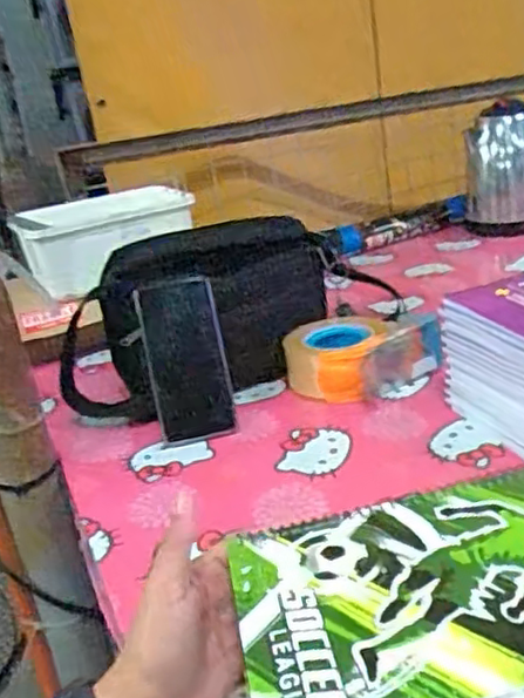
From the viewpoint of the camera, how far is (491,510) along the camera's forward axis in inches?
15.87

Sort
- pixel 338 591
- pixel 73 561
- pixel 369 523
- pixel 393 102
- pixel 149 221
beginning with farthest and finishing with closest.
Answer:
pixel 393 102, pixel 149 221, pixel 73 561, pixel 369 523, pixel 338 591

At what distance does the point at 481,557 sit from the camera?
0.371m

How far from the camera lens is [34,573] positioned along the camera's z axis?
2.548ft

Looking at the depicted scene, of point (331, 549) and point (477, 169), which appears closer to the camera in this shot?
point (331, 549)

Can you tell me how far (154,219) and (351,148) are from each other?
1.809 feet

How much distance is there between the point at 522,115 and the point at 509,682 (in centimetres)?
118.5

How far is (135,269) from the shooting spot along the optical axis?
803mm

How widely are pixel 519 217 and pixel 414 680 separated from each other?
1099 millimetres

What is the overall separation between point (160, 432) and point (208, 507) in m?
0.152

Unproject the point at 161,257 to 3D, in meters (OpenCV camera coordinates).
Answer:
(-0.103, -0.094, 0.798)

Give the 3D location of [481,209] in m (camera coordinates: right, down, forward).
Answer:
(0.394, -0.250, 1.332)

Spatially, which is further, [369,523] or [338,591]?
[369,523]

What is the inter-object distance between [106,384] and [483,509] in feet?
2.078

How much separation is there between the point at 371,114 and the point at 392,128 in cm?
6.6

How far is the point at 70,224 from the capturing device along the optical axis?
1.058 meters

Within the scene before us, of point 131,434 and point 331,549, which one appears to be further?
point 131,434

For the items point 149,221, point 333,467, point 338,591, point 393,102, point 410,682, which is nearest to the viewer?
point 410,682

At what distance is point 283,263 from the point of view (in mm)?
827

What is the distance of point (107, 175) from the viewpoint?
4.255ft

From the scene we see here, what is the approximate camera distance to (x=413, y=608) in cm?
34.8

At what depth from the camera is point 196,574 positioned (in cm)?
42.3

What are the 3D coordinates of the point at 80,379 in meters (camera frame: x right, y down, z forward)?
(-0.225, 0.038, 0.971)
